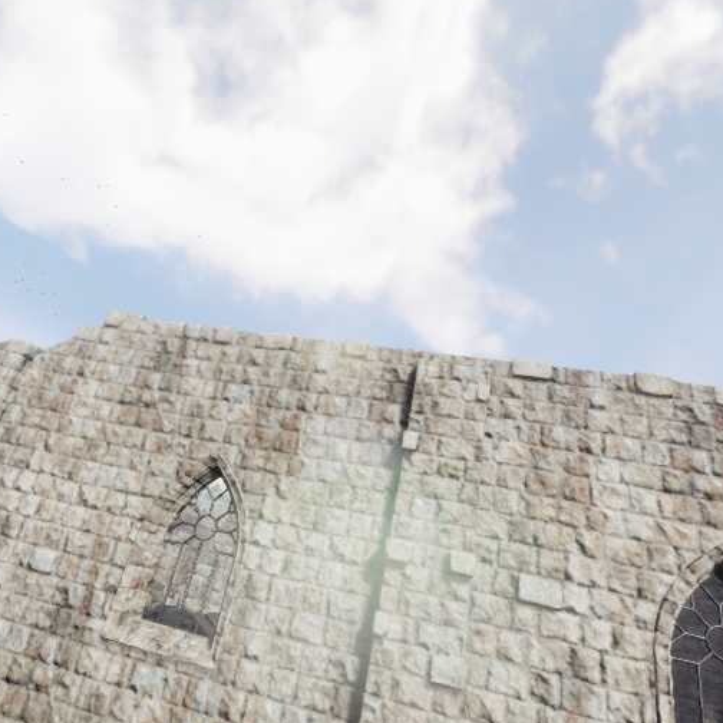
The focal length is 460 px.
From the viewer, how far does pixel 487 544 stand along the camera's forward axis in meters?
7.10

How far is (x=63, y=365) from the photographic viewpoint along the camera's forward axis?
9.78 meters

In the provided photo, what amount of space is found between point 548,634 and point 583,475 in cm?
250

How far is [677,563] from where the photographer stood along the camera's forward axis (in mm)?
6746

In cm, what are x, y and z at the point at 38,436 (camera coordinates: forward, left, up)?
(903, 660, -157)

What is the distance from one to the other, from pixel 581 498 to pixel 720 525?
1959mm

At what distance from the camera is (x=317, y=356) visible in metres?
9.15

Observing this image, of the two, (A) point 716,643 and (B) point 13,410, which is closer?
(B) point 13,410

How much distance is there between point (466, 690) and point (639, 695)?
7.47ft

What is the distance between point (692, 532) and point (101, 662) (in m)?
9.52

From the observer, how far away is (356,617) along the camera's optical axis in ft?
22.4

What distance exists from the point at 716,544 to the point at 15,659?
11.3 metres

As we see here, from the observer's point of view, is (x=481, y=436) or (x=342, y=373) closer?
(x=481, y=436)

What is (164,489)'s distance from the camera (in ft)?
27.1

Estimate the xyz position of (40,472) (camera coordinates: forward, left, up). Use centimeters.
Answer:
(866, 630, -222)

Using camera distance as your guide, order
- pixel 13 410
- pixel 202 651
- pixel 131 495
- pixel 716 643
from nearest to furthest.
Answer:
1. pixel 202 651
2. pixel 131 495
3. pixel 13 410
4. pixel 716 643

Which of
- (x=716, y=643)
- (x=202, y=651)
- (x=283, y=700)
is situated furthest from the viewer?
(x=716, y=643)

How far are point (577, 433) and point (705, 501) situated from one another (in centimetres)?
203

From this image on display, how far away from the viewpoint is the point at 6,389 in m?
9.35

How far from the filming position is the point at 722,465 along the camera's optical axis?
736 centimetres

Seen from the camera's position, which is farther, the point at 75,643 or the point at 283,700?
the point at 75,643

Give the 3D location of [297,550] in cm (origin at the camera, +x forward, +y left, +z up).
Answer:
(742, 108, -319)

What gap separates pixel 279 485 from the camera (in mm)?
7973
